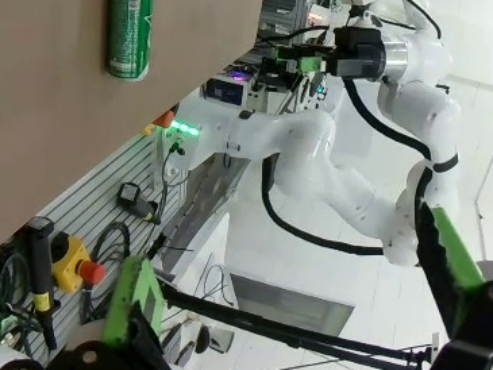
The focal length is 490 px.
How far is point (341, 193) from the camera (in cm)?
104.2
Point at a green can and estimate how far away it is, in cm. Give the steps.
Location: (128, 23)
Opposite edges: (107, 24), (150, 26)
Size in pixels = sqrt((150 - 107)^2 + (26 - 24)^2) = 43 px
Physical size: about 5.4 cm
Depth = focal length * physical size / size in pixels = 490 * 5.4 / 43 = 61.5 cm
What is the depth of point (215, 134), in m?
1.141
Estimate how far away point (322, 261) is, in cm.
407.1
